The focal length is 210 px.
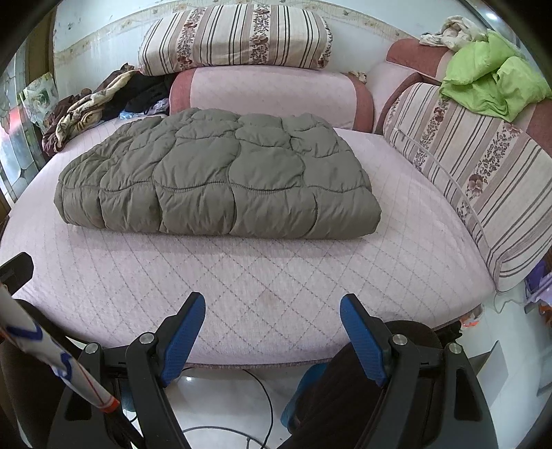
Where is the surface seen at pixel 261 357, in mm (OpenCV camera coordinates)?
(-14, 138, 217)

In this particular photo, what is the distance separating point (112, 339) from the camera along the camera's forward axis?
0.567 ft

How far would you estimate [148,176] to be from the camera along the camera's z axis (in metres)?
0.225

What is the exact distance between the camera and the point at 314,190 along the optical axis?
0.839ft

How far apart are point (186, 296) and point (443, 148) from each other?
72.0 cm

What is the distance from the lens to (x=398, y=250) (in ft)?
0.998

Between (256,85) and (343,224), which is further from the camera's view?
(256,85)

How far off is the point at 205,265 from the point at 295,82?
2.365ft

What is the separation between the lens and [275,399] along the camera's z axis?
0.473 m

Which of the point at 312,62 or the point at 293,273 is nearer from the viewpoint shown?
the point at 293,273

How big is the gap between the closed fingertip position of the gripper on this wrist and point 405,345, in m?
0.083

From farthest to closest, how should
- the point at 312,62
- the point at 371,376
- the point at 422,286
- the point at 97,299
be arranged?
the point at 312,62
the point at 422,286
the point at 97,299
the point at 371,376

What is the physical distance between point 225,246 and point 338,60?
39.72 inches

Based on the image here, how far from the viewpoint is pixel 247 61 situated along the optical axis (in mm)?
589

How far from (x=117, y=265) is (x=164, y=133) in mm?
215

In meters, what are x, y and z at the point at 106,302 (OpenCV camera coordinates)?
(-0.211, 0.081, 0.195)

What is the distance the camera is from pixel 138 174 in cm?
22.3

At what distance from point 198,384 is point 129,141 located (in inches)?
24.56

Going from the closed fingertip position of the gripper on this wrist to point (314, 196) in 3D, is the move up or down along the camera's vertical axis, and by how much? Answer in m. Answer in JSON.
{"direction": "up", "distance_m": 0.087}

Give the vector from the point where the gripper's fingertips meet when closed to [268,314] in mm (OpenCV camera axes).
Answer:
(-7, 49, 97)

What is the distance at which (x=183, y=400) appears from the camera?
42.9 cm

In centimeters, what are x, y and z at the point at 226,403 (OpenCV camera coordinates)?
(-13.3, 46.4, 44.7)

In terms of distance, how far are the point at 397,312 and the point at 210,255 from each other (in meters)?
0.264

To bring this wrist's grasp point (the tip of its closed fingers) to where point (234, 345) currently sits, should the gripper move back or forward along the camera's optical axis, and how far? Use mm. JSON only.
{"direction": "forward", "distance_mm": 80}

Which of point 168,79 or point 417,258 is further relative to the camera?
point 168,79

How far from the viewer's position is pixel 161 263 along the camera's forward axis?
0.248 metres

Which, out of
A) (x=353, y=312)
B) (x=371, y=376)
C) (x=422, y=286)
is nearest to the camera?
(x=371, y=376)
